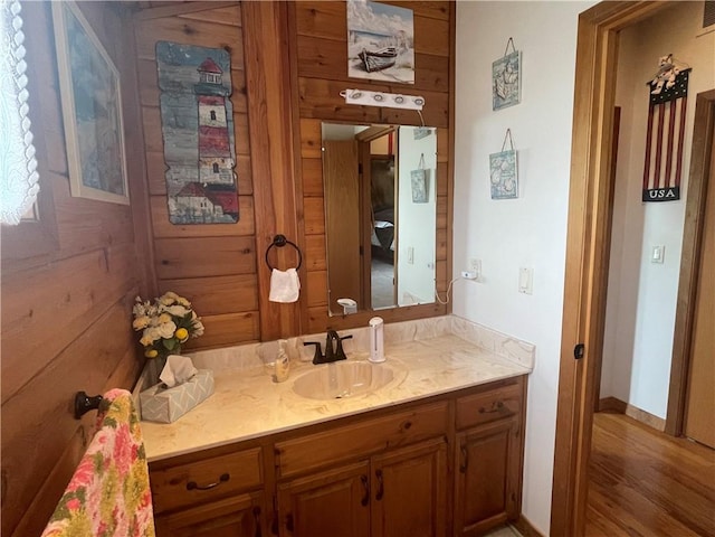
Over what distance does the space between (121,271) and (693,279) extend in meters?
2.99

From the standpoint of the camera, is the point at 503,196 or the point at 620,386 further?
the point at 620,386

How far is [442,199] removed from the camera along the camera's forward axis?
2062 millimetres

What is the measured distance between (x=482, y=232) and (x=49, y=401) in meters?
1.74

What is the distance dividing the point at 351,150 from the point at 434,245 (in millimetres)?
682

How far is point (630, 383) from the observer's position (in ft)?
8.74

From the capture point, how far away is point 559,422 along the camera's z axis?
5.11 ft

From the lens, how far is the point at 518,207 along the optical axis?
1665mm

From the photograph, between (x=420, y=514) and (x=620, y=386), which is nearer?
(x=420, y=514)

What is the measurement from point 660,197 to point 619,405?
1.49m

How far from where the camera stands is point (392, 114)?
6.24 feet

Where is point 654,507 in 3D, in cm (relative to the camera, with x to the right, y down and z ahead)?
(149, 120, 190)

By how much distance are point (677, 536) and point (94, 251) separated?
8.63 ft

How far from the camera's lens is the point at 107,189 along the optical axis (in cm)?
119

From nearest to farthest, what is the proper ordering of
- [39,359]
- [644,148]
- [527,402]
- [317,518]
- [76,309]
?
1. [39,359]
2. [76,309]
3. [317,518]
4. [527,402]
5. [644,148]

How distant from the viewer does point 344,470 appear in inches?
56.0

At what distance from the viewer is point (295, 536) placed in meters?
1.38

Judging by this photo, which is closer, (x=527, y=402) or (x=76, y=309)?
(x=76, y=309)

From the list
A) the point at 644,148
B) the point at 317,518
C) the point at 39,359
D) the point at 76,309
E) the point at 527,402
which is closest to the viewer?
the point at 39,359

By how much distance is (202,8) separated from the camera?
5.05 feet

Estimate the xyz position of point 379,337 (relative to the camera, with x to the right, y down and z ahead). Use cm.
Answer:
(11, 33, 183)

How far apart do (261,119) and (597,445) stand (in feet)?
9.01

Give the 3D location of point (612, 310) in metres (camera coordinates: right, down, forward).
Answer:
(1.80, 0.30, 2.67)
